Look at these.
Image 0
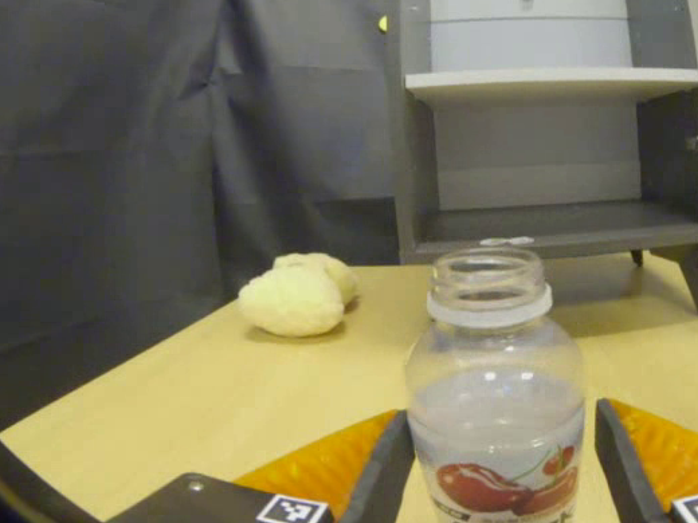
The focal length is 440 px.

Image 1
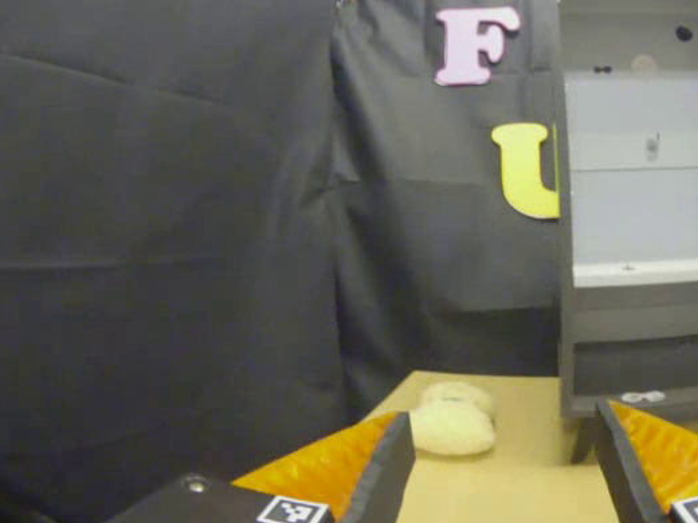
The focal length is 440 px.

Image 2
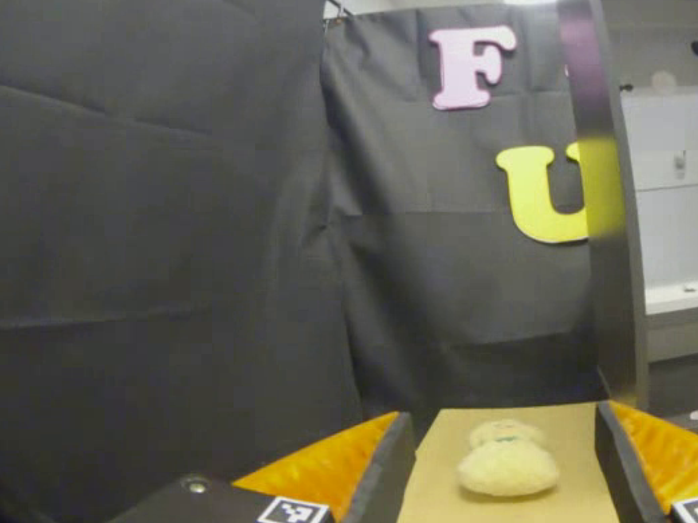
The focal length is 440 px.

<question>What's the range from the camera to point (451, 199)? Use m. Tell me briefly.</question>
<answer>Depth: 1.145 metres.</answer>
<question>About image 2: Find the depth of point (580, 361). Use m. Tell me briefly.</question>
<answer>Approximately 1.008 metres.</answer>
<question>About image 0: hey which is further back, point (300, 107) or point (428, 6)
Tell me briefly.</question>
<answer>Point (300, 107), by depth.</answer>
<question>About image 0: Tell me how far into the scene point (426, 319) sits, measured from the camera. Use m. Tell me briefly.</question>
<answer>Approximately 0.619 metres.</answer>
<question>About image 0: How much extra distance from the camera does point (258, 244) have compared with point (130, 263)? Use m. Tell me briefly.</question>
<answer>Around 0.255 metres deeper.</answer>
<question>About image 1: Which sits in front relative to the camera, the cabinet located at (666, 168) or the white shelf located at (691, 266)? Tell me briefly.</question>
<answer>The white shelf is closest.</answer>
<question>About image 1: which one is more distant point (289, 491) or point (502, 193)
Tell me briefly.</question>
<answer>Point (502, 193) sits farther back.</answer>
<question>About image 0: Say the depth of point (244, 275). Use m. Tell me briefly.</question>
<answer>Maybe 1.230 metres.</answer>
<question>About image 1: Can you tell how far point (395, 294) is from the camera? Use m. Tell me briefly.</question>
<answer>Somewhere near 1.246 metres.</answer>
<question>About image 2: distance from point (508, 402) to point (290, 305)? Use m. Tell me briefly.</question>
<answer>Somewhere around 0.647 metres.</answer>
